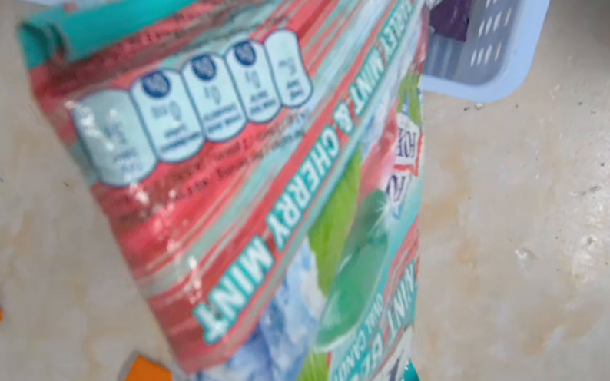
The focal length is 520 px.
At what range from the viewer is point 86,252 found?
1.174 feet

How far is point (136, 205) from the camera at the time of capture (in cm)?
6.1

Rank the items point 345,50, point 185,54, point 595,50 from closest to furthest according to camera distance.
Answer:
point 185,54
point 345,50
point 595,50

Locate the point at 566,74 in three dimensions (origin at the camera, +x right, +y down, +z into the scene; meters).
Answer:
(0.144, -0.062, 0.306)

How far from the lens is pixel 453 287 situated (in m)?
0.334

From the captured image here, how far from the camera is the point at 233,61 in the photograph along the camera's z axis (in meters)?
0.074

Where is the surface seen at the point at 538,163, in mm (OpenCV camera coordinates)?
(131, -16, 316)

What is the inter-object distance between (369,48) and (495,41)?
0.160m

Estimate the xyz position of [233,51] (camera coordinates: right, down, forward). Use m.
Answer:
(-0.011, -0.019, 0.075)

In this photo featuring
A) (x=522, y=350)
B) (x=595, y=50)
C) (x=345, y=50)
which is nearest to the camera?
(x=345, y=50)

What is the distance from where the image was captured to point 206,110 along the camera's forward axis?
0.069 metres

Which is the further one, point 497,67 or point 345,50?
point 497,67

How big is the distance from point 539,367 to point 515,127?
136 millimetres

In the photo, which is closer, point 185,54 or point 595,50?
point 185,54

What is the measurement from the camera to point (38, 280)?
366 mm

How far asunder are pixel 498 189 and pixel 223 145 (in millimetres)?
278

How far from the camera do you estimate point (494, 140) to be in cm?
31.6

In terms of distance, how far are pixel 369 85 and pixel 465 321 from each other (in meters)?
0.255

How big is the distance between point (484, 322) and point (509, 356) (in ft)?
0.080

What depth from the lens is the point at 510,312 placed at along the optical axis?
13.14 inches

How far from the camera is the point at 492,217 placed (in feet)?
1.064

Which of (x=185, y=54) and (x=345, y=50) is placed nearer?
(x=185, y=54)
